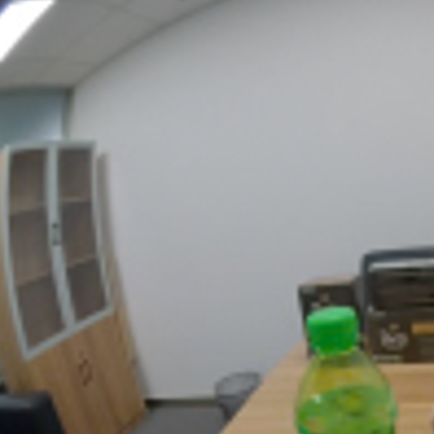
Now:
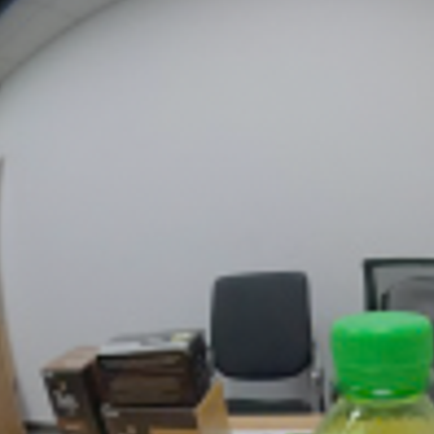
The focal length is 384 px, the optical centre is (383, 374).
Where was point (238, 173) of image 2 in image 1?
[372, 163]
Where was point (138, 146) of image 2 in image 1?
[268, 140]
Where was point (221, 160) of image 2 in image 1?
[354, 152]
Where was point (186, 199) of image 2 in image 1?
[324, 187]
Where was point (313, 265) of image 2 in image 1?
out of view
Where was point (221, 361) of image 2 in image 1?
hidden
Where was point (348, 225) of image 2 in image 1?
out of view
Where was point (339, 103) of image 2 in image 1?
out of view
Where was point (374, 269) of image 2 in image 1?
out of view
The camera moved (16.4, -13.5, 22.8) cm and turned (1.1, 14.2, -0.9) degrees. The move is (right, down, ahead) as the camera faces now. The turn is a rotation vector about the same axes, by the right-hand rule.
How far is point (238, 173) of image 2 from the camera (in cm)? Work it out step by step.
Same point in image 1: (372, 163)
Lens distortion: too large to triangulate
Estimated depth ≈ 133.2 cm
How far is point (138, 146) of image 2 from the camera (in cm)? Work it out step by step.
Same point in image 1: (268, 140)
Lens distortion: too large to triangulate
Estimated depth ≈ 119.1 cm
